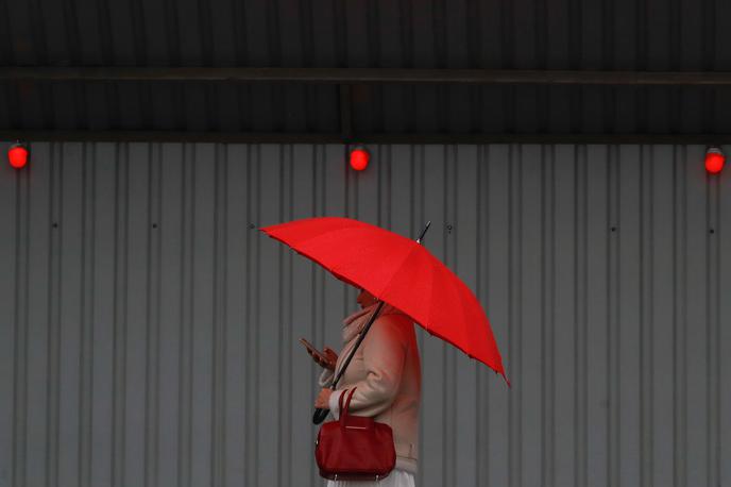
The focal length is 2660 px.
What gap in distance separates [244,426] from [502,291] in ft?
6.71

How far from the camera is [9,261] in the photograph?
1902 cm

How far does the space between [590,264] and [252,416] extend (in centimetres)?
262

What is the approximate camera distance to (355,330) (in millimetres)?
12914

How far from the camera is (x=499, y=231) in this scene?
18.8 metres

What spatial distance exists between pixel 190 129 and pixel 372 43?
1.63 m

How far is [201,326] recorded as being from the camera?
18.8 m

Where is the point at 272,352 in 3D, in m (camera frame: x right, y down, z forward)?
(-0.66, 0.77, 18.78)

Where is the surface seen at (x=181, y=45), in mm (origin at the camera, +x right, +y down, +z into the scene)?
(-1269, -1364, 18344)

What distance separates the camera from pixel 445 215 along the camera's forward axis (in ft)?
61.8

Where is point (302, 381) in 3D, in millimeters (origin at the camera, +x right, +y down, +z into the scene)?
(-445, 969, 18766)

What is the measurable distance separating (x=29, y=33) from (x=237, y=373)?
2789 mm

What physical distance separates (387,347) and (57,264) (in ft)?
23.2

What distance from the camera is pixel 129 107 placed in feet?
62.3

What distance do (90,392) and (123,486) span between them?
2.32 feet

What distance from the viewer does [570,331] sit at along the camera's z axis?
738 inches

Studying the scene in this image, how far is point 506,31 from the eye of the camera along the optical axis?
59.6 feet

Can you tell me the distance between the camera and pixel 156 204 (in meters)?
19.0
